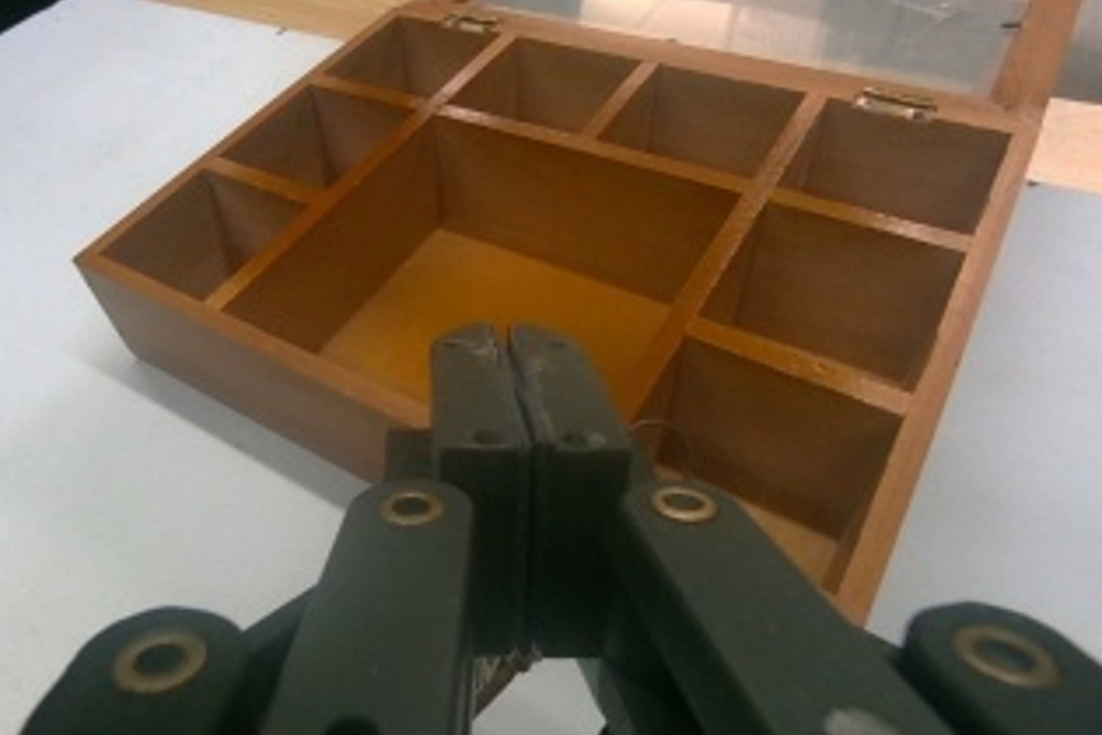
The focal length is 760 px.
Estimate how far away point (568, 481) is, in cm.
8.2
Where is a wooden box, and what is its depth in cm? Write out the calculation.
Location: (701, 204)
Opposite edges: (277, 99), (976, 300)
Size in pixels = √((976 - 277)² + (300 - 99)²) = 727 px
Actual size ≈ 25.4 cm
Distance = focal length · actual size / size in pixels = 760 · 25.4 / 727 = 26.6 cm
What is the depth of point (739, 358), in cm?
20.0
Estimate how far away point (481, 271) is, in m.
0.305
